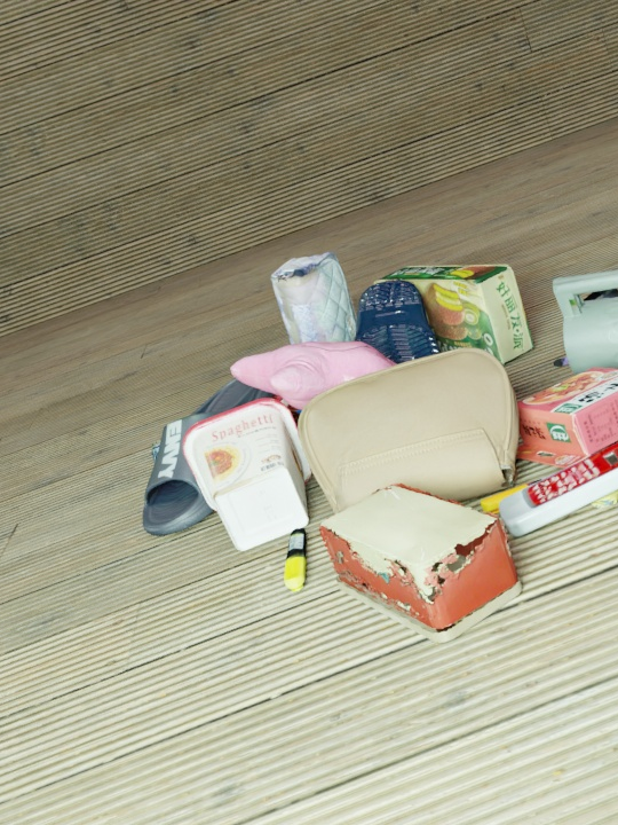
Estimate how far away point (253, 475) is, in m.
0.995
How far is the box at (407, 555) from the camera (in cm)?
81.9
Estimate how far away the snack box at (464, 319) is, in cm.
136.8
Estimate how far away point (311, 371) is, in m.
1.071
